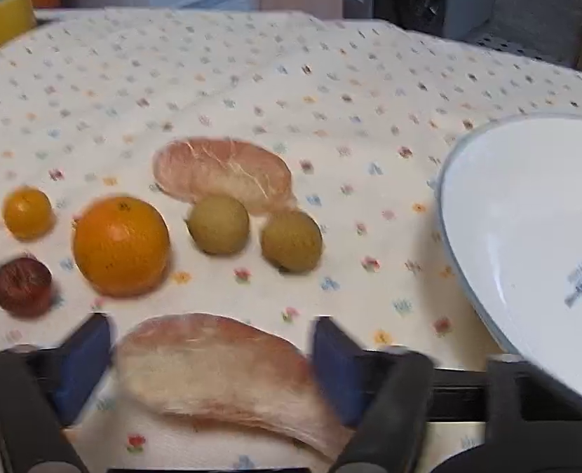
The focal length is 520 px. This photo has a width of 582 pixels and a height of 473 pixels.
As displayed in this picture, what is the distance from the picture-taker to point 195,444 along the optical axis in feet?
0.540

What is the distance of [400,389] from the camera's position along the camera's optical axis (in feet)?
0.275

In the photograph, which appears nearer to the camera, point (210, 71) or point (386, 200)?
point (386, 200)

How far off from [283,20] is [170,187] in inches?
10.89

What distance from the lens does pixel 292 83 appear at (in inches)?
13.99

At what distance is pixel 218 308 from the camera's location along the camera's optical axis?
0.211 m

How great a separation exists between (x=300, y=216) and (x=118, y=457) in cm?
12.2

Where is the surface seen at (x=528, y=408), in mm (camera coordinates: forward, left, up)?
(84, -43, -31)

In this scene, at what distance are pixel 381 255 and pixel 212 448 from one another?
0.116 meters

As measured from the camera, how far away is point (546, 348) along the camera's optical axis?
19.2 centimetres

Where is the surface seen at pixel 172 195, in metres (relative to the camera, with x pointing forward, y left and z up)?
(0.263, 0.061, 0.021)

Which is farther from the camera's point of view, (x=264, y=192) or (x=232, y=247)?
(x=264, y=192)

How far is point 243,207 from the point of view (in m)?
0.231

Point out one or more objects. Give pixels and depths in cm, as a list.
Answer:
- plate [566, 193]: 25.3 cm

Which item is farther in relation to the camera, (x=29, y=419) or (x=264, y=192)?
(x=264, y=192)

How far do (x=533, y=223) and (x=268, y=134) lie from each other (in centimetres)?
16.0

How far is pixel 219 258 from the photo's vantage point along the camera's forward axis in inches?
9.13

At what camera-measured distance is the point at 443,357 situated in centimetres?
19.3
